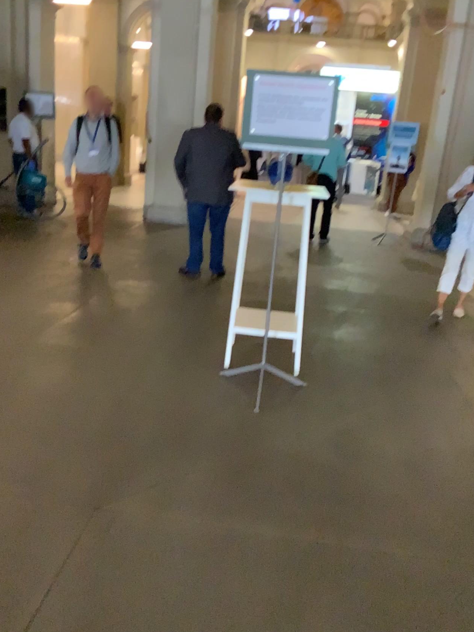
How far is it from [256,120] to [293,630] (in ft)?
7.97

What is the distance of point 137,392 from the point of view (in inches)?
136

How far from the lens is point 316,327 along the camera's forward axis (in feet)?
16.1

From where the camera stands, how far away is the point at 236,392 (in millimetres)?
3580

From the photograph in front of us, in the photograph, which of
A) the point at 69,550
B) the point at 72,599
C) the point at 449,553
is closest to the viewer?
the point at 72,599

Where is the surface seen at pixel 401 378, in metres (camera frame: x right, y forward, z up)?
(1.09, 4.02, -0.41)

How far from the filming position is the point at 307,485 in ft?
8.85

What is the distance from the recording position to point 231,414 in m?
3.29

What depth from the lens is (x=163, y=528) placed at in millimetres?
2334

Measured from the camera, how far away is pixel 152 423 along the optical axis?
10.2ft

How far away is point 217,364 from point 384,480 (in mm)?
1508

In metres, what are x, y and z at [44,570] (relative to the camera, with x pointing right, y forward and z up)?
(-0.66, 2.06, -0.87)

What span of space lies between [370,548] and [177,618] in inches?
32.0

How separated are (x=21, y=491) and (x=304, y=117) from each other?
229cm

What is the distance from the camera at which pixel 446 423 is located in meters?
3.44

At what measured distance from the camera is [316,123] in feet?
10.5

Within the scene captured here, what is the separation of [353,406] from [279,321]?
2.83ft

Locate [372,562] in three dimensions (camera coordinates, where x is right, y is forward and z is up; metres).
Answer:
(0.50, 2.25, -0.91)

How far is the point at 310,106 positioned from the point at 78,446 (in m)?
2.10

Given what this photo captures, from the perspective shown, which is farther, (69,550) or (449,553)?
(449,553)

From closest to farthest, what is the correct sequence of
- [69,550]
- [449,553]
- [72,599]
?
[72,599] → [69,550] → [449,553]
